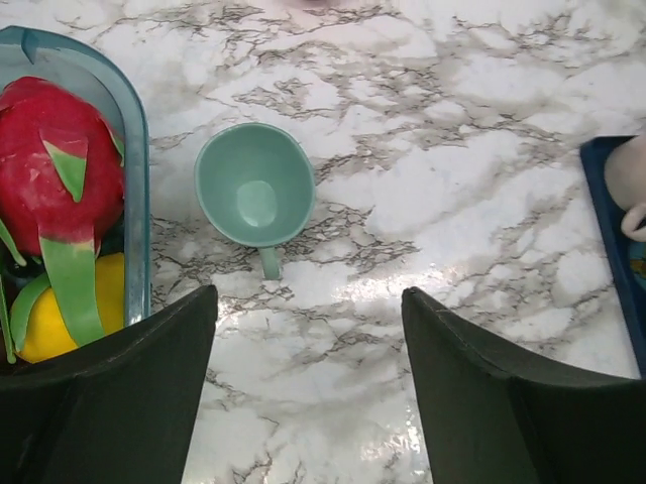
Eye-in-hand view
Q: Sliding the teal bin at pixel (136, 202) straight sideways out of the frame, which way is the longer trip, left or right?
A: right
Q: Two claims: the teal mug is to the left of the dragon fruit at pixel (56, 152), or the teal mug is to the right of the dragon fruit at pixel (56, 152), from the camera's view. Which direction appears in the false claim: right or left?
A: left
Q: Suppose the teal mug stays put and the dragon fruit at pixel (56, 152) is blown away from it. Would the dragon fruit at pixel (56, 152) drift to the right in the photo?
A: no
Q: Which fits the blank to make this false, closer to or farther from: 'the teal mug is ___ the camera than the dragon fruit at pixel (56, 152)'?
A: closer to
